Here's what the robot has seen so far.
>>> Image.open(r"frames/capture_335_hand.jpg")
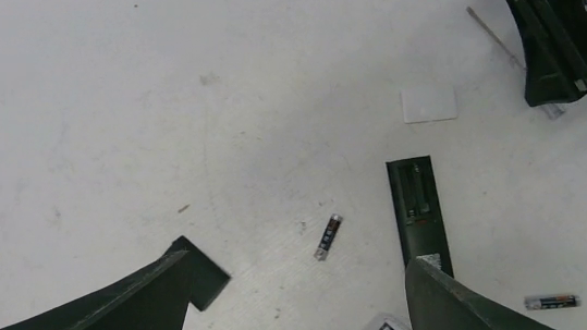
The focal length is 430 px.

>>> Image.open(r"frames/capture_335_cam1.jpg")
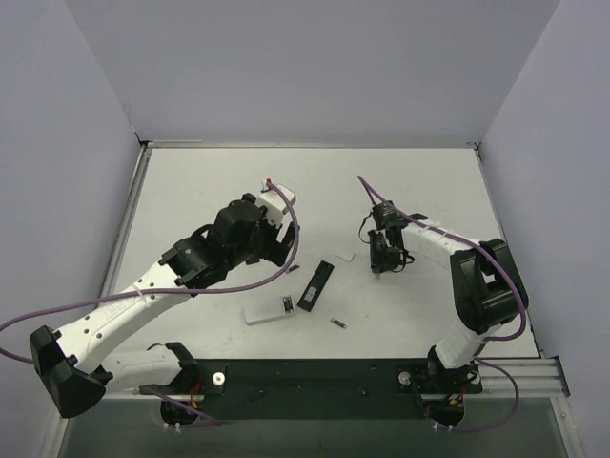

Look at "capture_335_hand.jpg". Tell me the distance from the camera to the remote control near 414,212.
37.0 centimeters
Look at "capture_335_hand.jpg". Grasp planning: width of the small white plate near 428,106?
5.0 centimeters
